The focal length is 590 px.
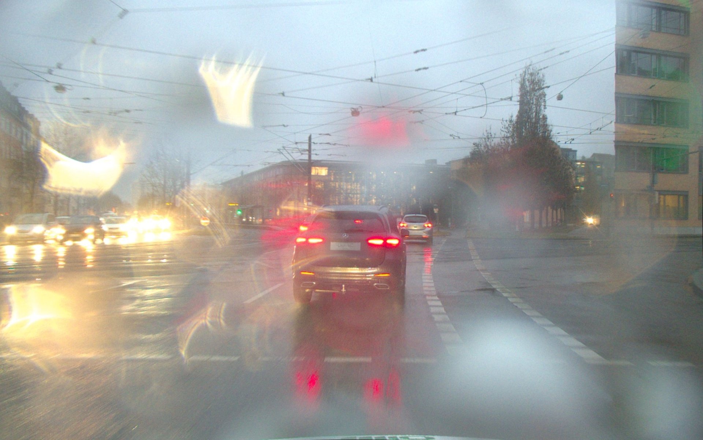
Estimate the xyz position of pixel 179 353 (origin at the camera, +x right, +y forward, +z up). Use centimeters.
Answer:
(-189, 629, -139)

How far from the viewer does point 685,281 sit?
1421 cm

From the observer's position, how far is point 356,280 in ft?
28.9

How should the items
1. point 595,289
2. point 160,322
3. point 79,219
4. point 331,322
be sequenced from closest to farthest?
point 160,322
point 331,322
point 595,289
point 79,219

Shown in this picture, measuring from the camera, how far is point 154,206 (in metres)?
43.6

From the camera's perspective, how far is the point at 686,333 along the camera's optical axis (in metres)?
7.99

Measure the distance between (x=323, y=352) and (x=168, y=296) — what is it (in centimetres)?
340

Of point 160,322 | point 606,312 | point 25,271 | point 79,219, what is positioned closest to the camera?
point 160,322

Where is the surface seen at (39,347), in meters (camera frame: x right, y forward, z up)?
(-3.39, 6.30, -1.33)

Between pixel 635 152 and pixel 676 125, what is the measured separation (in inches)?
192

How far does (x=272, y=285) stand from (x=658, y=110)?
4664cm

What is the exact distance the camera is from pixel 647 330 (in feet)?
26.4

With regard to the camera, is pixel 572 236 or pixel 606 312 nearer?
pixel 606 312

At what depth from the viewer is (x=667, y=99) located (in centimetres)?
4665

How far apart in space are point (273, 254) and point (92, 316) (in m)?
2.64

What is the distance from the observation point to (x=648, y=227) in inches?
1821

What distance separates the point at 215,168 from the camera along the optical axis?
147 feet

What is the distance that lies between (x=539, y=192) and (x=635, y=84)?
12.3m

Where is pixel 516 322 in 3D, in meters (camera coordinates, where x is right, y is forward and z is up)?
(2.27, 8.45, -1.44)

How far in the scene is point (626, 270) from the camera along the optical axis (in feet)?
54.4

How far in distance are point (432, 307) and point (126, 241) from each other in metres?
38.0
